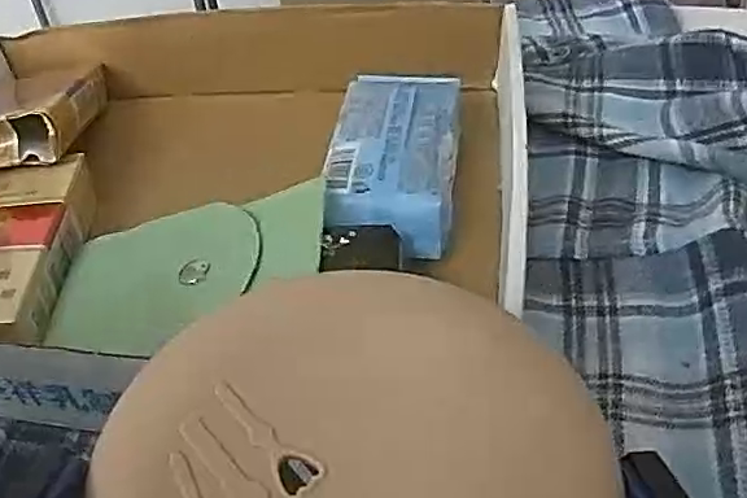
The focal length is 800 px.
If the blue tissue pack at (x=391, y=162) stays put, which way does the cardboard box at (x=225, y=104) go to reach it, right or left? right
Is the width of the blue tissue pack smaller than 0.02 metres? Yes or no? no
